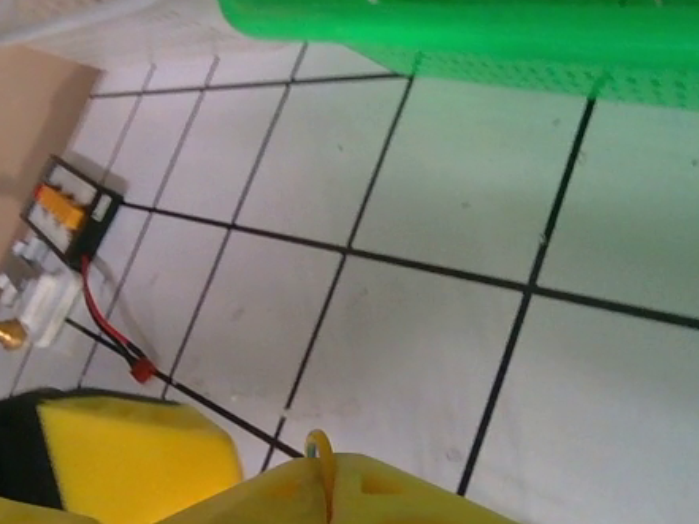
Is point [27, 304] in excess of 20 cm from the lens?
yes
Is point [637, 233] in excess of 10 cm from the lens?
yes
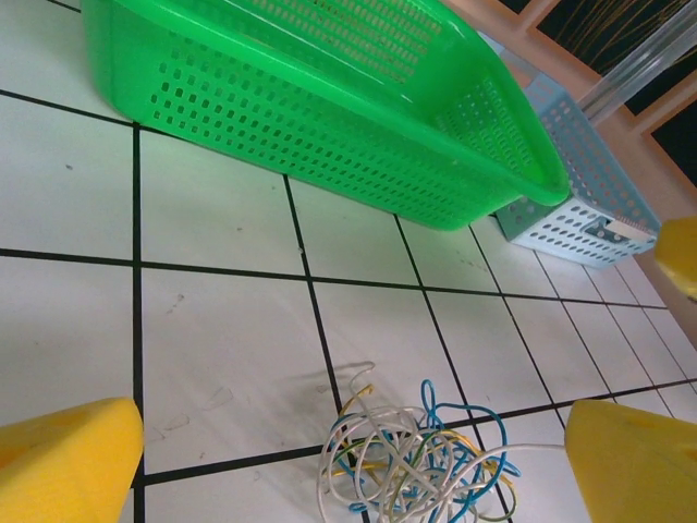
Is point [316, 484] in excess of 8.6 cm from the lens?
yes
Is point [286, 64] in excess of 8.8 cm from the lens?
yes
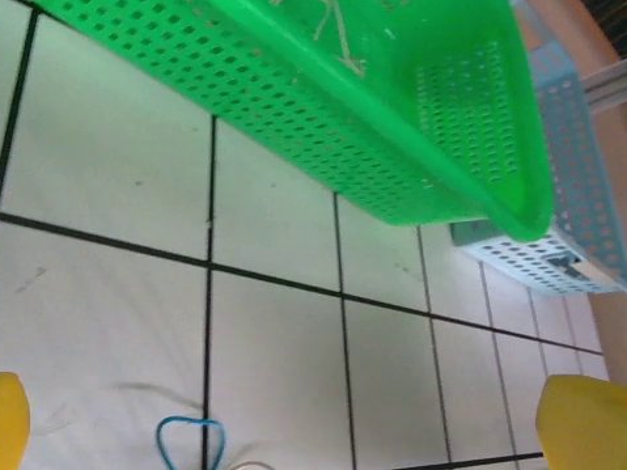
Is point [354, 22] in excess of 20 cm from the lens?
yes
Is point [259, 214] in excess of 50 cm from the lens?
no
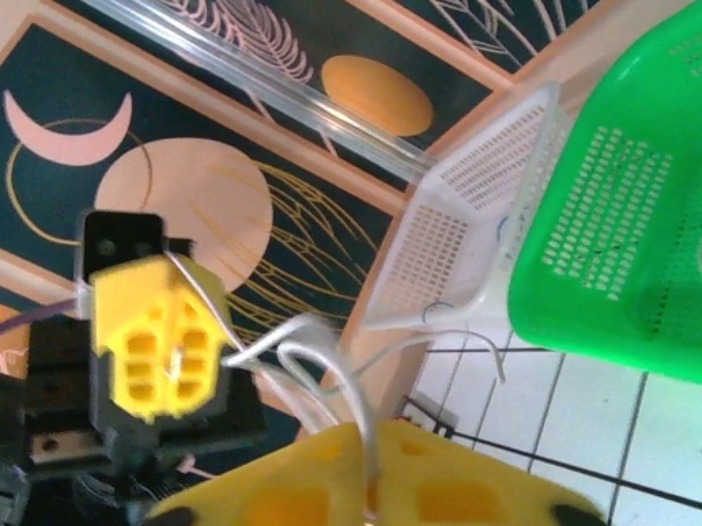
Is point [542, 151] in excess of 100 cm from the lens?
no
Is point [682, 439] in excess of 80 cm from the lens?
no
